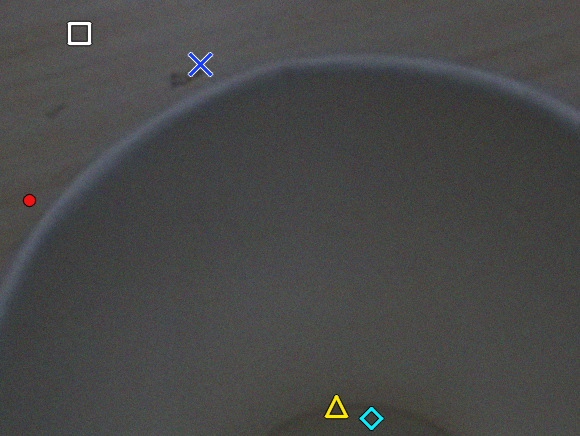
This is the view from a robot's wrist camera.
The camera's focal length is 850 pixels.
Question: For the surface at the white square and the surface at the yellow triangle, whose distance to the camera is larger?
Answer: surface at the white square

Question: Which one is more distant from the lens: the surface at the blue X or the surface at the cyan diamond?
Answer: surface at the blue X

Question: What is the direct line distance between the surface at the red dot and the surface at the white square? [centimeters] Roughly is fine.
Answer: 5

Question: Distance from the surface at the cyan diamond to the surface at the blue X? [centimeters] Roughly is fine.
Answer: 10

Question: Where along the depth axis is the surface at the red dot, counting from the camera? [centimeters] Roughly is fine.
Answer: 20

